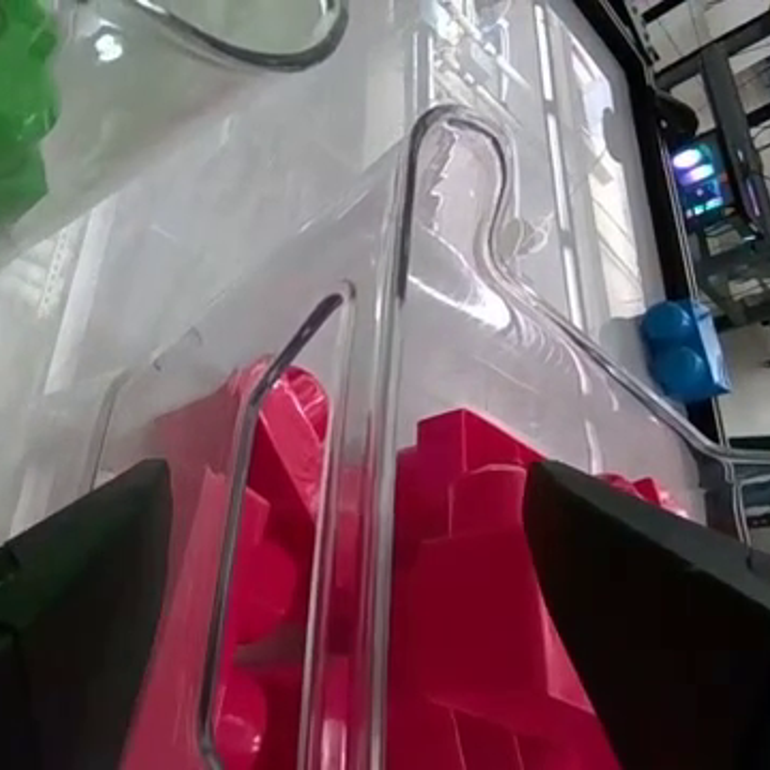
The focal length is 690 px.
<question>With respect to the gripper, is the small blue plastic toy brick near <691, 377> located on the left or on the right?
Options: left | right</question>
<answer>right</answer>
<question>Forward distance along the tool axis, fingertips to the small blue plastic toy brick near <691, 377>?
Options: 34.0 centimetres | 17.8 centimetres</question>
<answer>34.0 centimetres</answer>
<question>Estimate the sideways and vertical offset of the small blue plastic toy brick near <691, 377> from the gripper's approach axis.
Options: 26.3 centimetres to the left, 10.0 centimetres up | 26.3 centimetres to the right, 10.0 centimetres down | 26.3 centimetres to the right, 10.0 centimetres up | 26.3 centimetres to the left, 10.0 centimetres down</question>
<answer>26.3 centimetres to the right, 10.0 centimetres down</answer>
